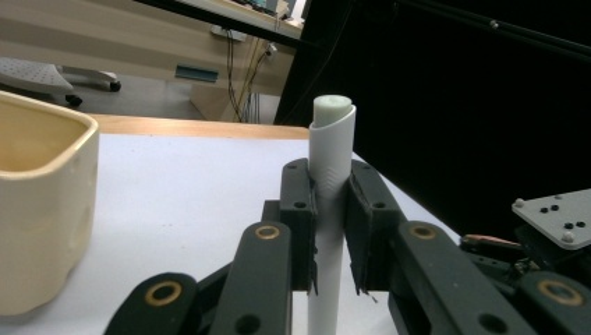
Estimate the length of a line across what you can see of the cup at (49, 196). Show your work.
Real size ≈ 12.5 cm
Endpoints: (49, 103), (49, 300)
Size in pixels = 300 − 103 = 197 px
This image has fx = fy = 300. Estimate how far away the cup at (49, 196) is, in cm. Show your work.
Depth = focal length × real size ÷ size in pixels = 300 × 12.5 ÷ 197 = 19.0 cm
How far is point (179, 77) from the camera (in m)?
1.45
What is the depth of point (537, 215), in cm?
21.8
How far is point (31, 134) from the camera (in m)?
0.20
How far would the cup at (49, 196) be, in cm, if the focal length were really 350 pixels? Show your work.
Depth = focal length × real size ÷ size in pixels = 350 × 12.5 ÷ 197 = 22.2 cm
